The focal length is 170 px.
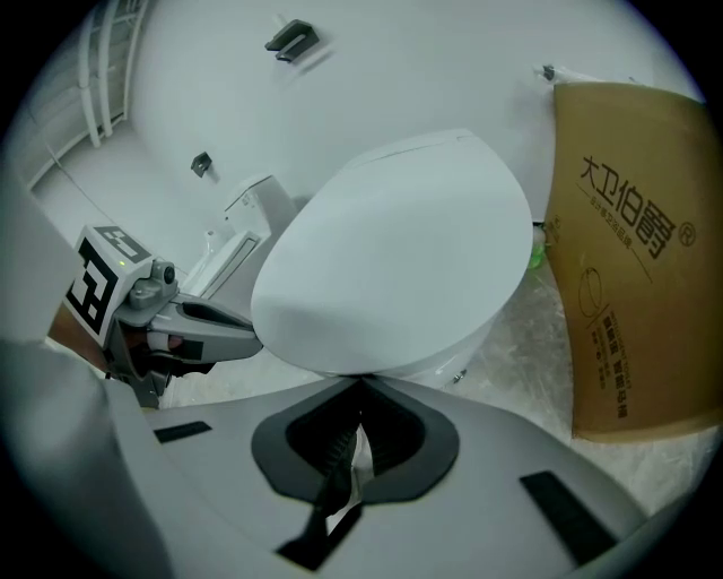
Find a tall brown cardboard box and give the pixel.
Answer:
[634, 249]

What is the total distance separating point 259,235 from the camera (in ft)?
2.33

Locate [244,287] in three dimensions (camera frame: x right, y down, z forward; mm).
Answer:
(-504, -24, 647)

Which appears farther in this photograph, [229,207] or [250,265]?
[229,207]

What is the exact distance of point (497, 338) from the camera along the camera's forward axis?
1.430 feet

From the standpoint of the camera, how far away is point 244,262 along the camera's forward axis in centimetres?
61.6

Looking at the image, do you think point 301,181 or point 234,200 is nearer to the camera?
point 234,200

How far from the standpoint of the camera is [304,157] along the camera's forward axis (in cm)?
70.1

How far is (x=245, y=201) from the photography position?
66.3 cm

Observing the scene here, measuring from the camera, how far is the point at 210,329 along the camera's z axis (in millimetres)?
113

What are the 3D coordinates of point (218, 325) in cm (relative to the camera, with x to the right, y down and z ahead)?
(-12.8, 2.8, 12.5)

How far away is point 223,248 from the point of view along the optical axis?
753mm

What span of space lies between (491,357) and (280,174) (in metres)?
1.28

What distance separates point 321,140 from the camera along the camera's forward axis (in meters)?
0.61

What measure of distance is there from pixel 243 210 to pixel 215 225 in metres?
1.37

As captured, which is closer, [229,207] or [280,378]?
[280,378]

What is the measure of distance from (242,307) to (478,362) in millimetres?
916

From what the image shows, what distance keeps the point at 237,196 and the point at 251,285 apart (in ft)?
1.51
